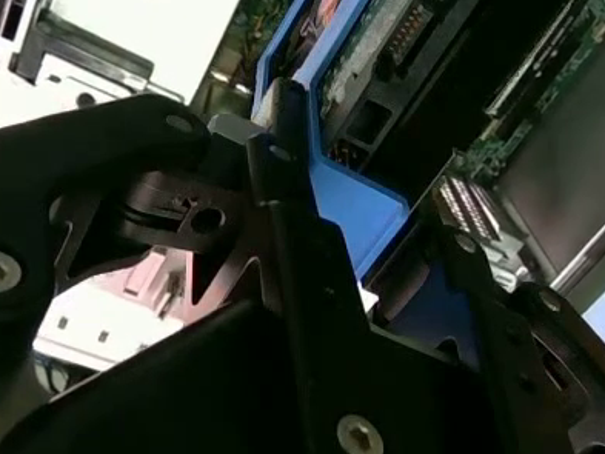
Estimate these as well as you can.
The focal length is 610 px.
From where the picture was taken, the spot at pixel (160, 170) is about 10.2 cm away.
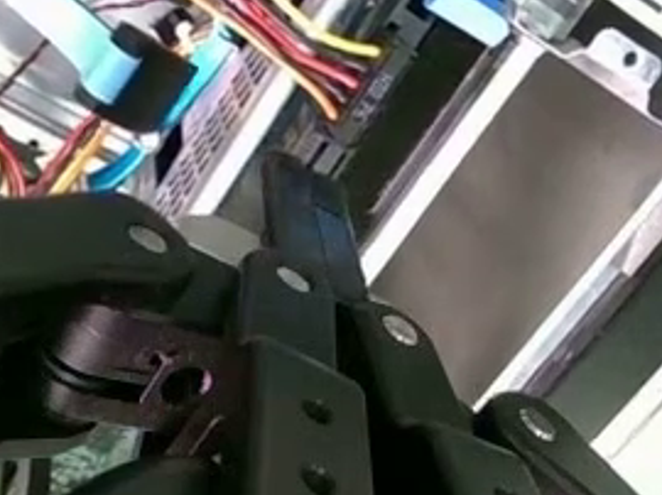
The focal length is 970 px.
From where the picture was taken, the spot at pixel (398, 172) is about 21.9 cm away.
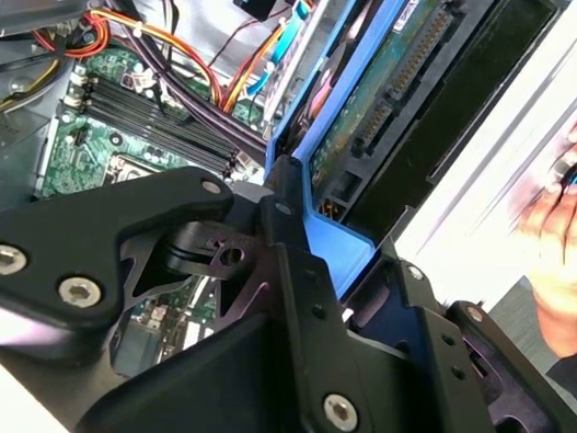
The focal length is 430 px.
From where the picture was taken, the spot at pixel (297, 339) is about 7.4 cm away.
